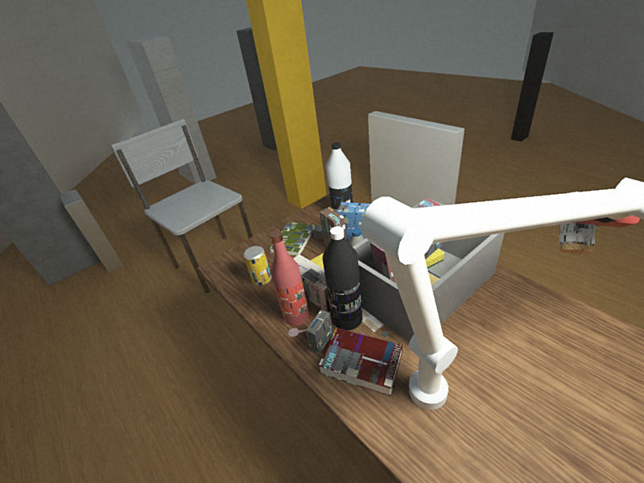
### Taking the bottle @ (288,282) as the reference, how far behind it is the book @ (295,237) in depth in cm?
41.2 cm

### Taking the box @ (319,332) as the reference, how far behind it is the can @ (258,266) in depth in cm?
21.2 cm

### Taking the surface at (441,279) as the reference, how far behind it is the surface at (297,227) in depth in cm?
52.0 cm

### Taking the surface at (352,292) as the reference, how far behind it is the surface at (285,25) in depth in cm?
113.1 cm

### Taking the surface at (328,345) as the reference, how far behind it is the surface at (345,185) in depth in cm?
38.9 cm

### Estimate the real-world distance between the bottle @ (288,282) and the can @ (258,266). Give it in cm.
23.0 cm

